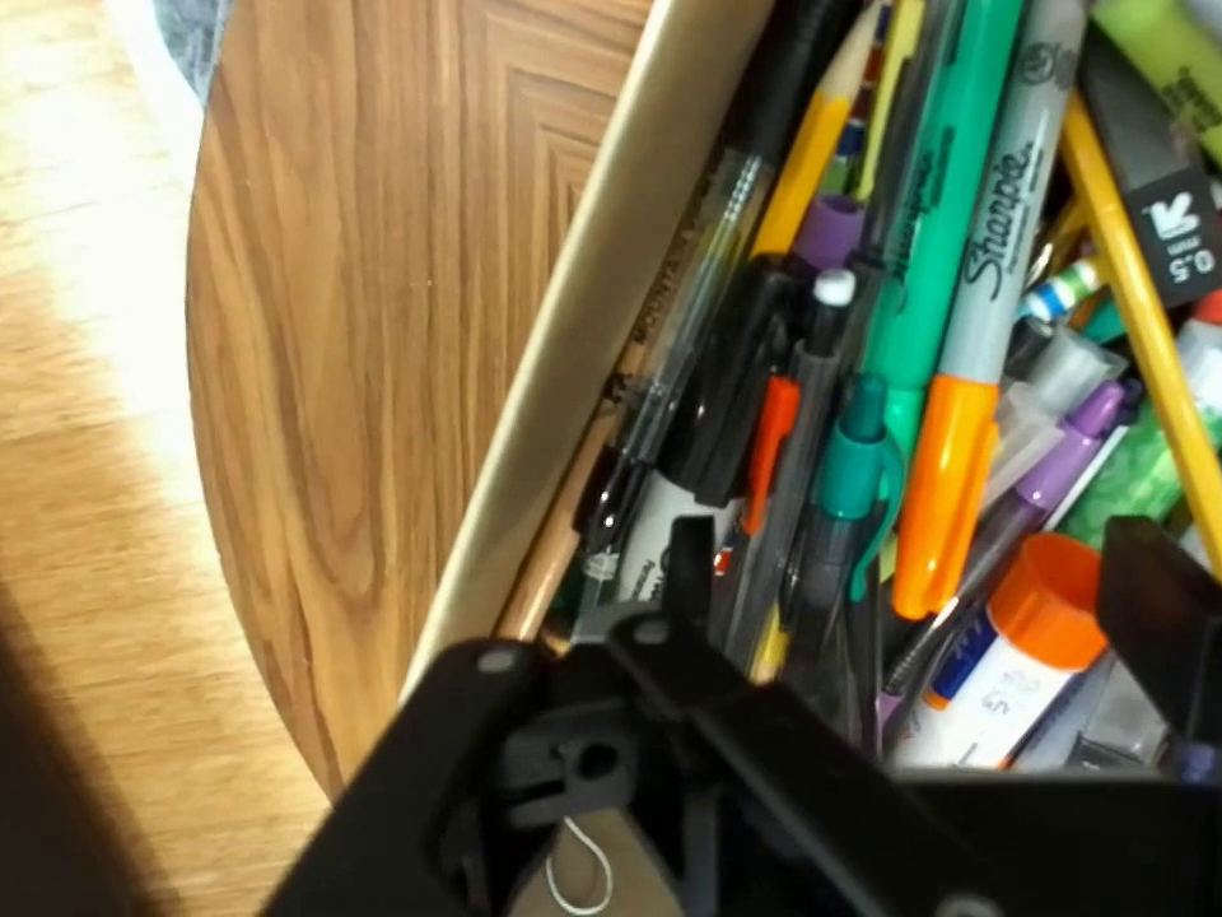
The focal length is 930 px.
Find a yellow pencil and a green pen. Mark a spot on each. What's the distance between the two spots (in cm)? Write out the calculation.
Yellow pencil: at (1081, 148), depth ≈ 18.2 cm
Green pen: at (956, 122), depth ≈ 16.7 cm
Difference across the image ≈ 2.8 cm
Depth difference = 18.2 - 16.7 = 1.5 cm
Straight-line distance = √(difference across the image² + depth difference²) = √(2.8² + 1.5²) = 3.2 cm
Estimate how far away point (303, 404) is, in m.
0.254
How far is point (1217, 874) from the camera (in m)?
0.078
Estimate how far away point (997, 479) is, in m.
0.195
